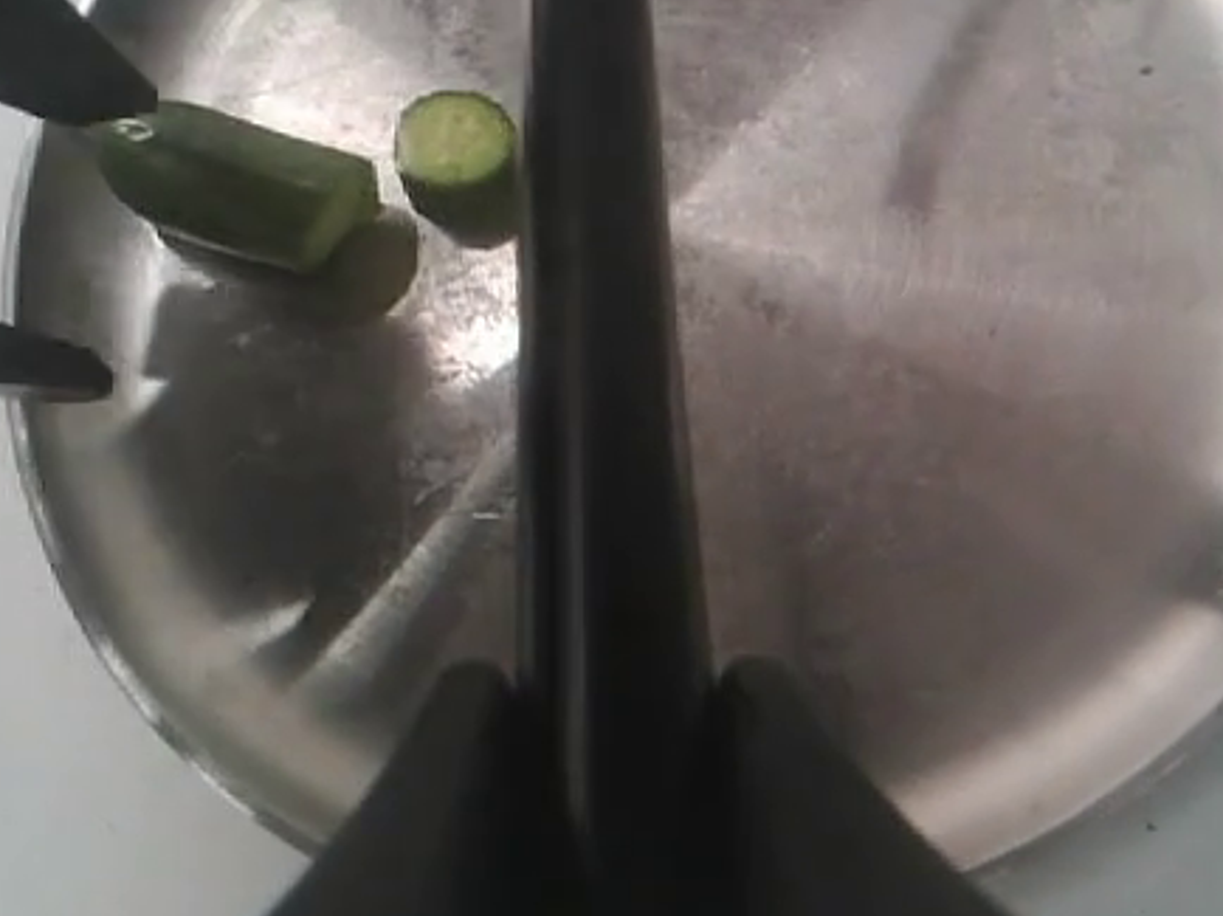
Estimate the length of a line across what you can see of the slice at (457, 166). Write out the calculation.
Real size ≈ 2.8 cm
Endpoints: (457, 91), (457, 240)
Size in the image = 240 - 91 = 149 px
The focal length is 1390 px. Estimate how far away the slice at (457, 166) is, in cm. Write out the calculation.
Distance from the camera = focal length * real size / size in the image = 1390 * 2.8 / 149 = 26.1 cm
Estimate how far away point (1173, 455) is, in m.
0.238
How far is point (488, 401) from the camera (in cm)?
26.8
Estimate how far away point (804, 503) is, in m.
0.250
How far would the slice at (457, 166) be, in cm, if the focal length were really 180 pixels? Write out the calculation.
Distance from the camera = focal length * real size / size in the image = 180 * 2.8 / 149 = 3.4 cm
